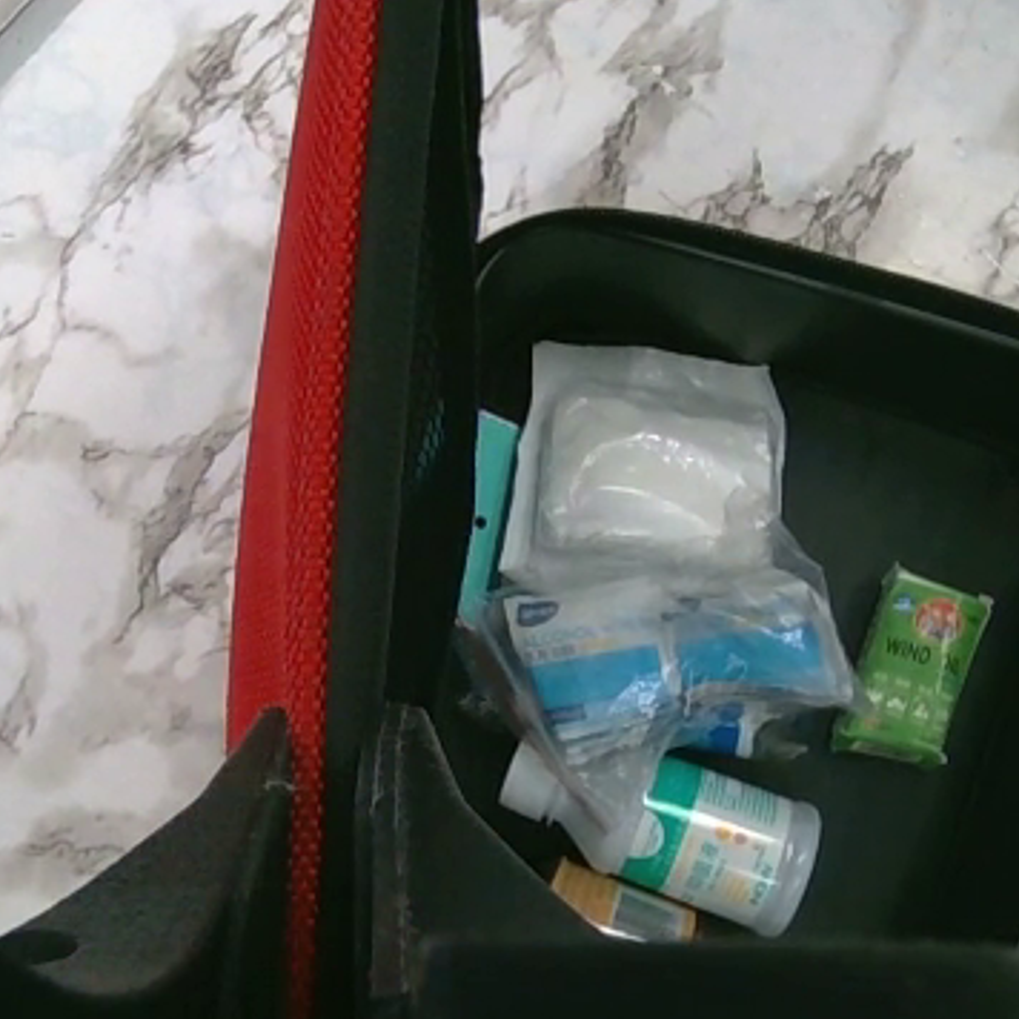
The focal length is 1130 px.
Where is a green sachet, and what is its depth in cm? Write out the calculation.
Position in the image: (928, 625)
Edge pixels: (886, 757), (938, 585)
Span in pixels = √((938 - 886)² + (757 - 585)²) = 180 px
Real span ≈ 6.1 cm
Distance from the camera = focal length × real span / span in pixels = 1130 × 6.1 / 180 = 38.3 cm
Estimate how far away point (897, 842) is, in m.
0.382
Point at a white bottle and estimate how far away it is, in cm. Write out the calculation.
Position in the image: (717, 845)
Edge pixels: (635, 885), (683, 762)
Span in pixels = √((683 - 635)² + (885 - 762)²) = 132 px
Real span ≈ 4.3 cm
Distance from the camera = focal length × real span / span in pixels = 1130 × 4.3 / 132 = 36.8 cm
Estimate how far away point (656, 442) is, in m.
0.377
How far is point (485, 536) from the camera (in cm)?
40.4
